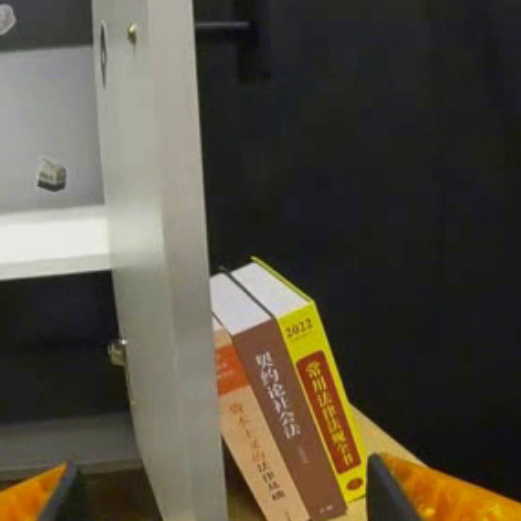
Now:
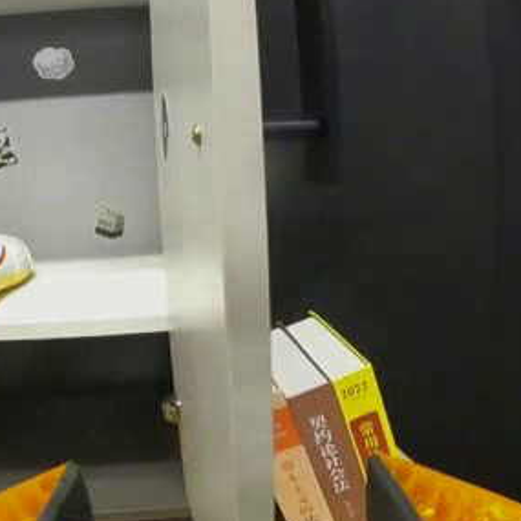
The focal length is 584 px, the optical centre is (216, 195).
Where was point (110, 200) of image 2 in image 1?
[51, 153]
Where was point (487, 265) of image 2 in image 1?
[428, 222]
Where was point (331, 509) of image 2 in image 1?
[284, 455]
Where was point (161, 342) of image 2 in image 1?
[103, 282]
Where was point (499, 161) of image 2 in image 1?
[438, 119]
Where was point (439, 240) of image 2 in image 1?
[379, 196]
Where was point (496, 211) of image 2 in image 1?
[435, 168]
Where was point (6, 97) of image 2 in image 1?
out of view
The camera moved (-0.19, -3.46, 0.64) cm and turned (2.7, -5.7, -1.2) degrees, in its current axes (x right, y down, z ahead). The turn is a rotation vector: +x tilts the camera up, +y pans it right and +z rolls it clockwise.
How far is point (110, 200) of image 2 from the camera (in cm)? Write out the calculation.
Same point in image 1: (51, 153)
Lens distortion: too large to triangulate
Depth by eye ≈ 69.4 cm
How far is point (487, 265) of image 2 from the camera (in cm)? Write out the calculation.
Same point in image 1: (428, 222)
Lens distortion: too large to triangulate
Depth by eye ≈ 102.2 cm
